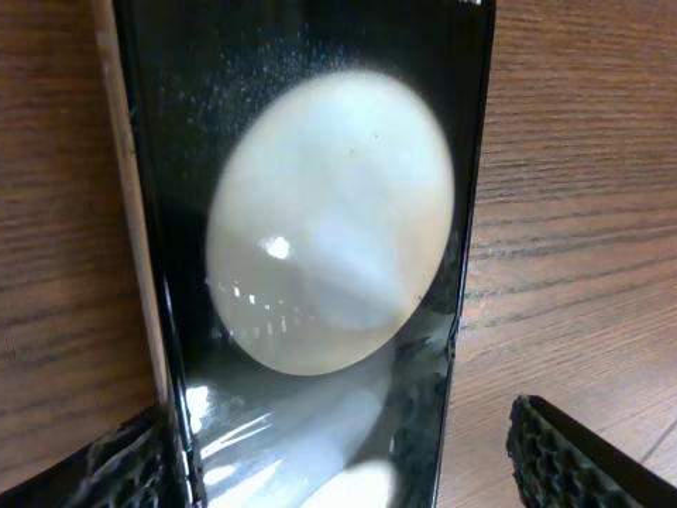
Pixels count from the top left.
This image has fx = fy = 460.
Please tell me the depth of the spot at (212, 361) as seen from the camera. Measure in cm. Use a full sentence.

In this image, the depth of the spot at (212, 361) is roughly 8.7 centimeters.

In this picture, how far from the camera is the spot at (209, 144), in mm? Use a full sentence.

The camera sees the spot at (209, 144) at a depth of 74 millimeters.

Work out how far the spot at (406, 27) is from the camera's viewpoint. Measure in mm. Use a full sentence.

From the lens, the spot at (406, 27) is about 82 millimeters away.

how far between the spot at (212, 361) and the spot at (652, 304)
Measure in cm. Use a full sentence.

The segment joining the spot at (212, 361) and the spot at (652, 304) has a length of 16.8 centimeters.

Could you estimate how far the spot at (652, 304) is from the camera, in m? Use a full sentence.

The estimated depth of the spot at (652, 304) from the camera is 0.170 meters.

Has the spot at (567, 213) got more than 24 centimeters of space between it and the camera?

No.

